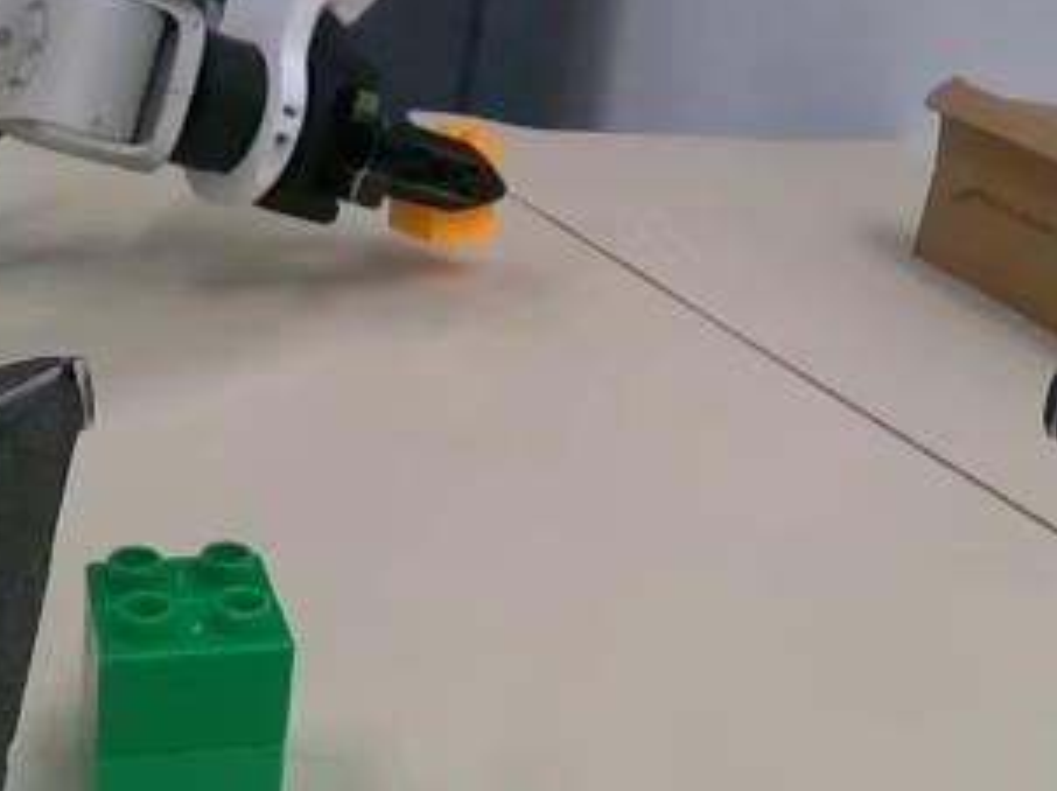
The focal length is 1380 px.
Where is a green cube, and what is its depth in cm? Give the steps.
Pixel: (194, 691)
Edge pixels: (89, 653), (292, 646)
Span in the image = √((292 - 89)² + (653 - 646)²) = 203 px
Physical span ≈ 3.2 cm
Depth = focal length · physical span / span in the image = 1380 · 3.2 / 203 = 21.8 cm
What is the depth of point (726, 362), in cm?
49.2
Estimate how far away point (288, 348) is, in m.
0.449
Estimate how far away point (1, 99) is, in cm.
39.6
